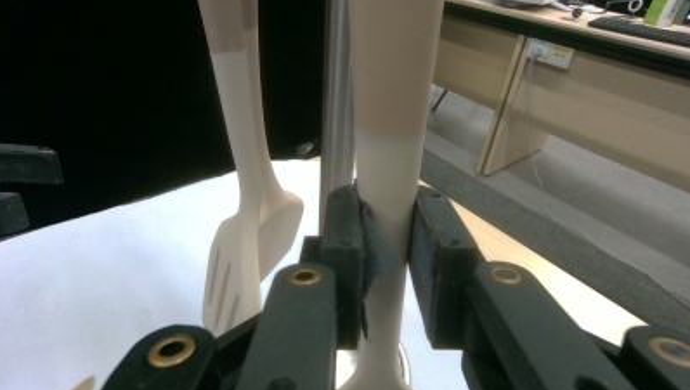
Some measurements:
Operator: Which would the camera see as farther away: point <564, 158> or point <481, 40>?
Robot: point <564, 158>
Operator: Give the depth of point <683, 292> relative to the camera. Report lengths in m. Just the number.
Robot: 1.42
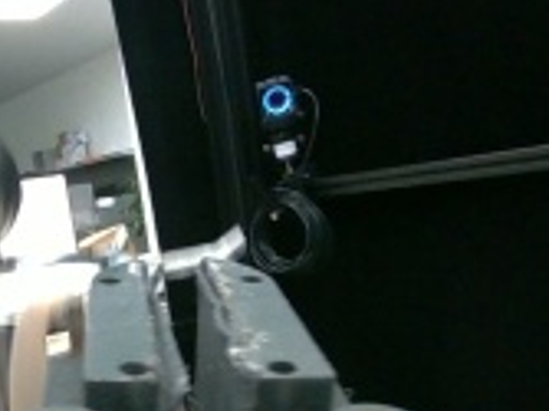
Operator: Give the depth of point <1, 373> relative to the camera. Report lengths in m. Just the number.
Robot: 0.17
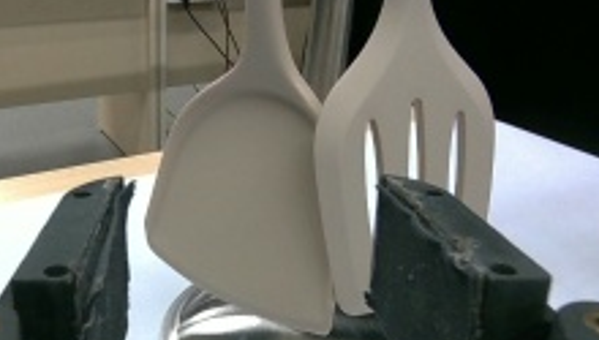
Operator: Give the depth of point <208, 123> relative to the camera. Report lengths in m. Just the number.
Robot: 0.23
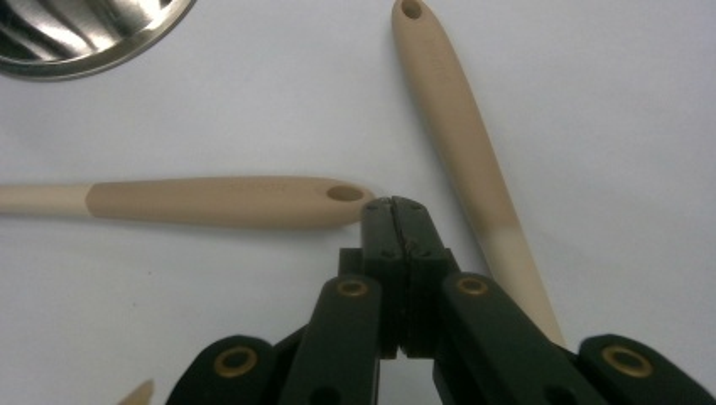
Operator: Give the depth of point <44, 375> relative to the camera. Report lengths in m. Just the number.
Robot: 0.15
